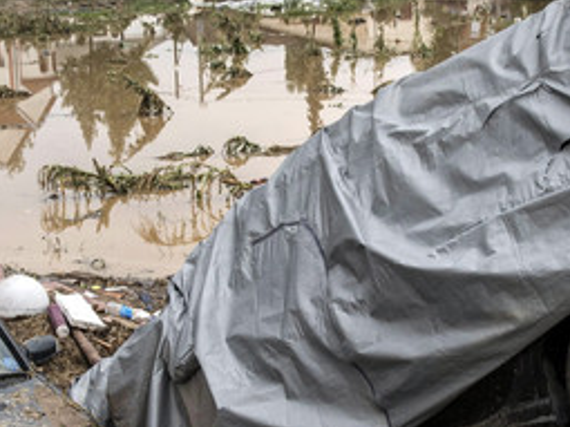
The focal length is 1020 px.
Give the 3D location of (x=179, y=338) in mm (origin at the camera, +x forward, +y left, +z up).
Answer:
(4601, 473, -563)

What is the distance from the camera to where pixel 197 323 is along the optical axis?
4529mm

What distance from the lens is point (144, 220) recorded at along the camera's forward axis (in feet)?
34.7

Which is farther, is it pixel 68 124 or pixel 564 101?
pixel 68 124

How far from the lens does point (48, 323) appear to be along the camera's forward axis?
22.9 ft

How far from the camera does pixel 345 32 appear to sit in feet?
116

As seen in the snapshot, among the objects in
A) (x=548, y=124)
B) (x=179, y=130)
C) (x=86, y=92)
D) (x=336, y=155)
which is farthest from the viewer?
(x=86, y=92)

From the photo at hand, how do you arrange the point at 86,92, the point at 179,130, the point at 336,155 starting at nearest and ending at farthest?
the point at 336,155, the point at 179,130, the point at 86,92

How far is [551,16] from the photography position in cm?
414

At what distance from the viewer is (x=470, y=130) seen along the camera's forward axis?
402 cm

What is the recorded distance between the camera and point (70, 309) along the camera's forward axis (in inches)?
279

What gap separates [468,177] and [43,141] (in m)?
11.8

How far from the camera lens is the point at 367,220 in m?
4.13

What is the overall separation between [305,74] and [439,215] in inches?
773

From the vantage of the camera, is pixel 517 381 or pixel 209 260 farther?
pixel 209 260

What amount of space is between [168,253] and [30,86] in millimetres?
13275

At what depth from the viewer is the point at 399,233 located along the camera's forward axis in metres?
3.98

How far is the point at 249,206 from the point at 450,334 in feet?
5.12

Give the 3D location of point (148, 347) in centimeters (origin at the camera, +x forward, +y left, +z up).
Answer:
(497, 66, -65)

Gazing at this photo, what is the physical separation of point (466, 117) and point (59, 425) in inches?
84.0

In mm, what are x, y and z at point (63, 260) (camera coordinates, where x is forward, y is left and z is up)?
(9205, 1992, -422)

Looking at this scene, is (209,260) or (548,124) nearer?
(548,124)

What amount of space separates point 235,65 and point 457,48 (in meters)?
7.67
